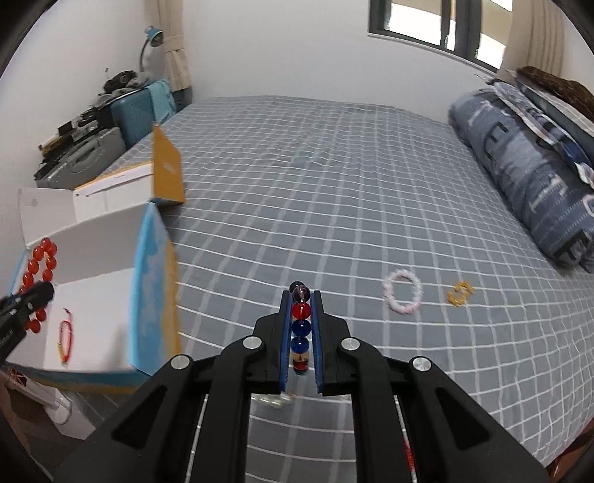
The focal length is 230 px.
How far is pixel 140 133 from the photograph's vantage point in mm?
844

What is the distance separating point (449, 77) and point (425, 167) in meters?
0.630

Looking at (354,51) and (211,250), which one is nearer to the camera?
(211,250)

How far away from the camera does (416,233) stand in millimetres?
413

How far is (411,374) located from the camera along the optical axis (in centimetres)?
5.6

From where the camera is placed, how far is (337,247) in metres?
0.383

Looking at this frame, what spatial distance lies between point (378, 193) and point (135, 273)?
0.507m

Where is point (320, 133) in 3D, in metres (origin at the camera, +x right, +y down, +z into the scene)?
(0.086, -0.401, 0.785)

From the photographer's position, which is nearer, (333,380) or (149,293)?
(333,380)

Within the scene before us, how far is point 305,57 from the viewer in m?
0.847

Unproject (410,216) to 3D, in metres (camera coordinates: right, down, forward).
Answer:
(0.245, -0.055, 0.457)

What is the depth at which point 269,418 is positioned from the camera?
196 millimetres

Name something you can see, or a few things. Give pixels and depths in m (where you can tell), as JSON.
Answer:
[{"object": "pink bead bracelet", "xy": [403, 292]}, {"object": "box", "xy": [99, 260]}, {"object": "grey checked bedspread", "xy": [335, 185], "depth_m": 0.537}, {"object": "multicoloured bead bracelet", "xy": [300, 328]}, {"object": "rolled blue duvet", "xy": [530, 178]}, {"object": "red beads", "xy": [35, 268]}]

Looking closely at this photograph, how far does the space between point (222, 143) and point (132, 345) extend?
2.407 ft

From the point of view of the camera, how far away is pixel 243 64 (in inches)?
35.88

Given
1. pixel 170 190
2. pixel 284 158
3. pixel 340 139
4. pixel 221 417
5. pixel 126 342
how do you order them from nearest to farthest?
pixel 221 417 → pixel 126 342 → pixel 170 190 → pixel 284 158 → pixel 340 139

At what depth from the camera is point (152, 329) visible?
0.631 feet

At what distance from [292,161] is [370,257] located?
383 mm
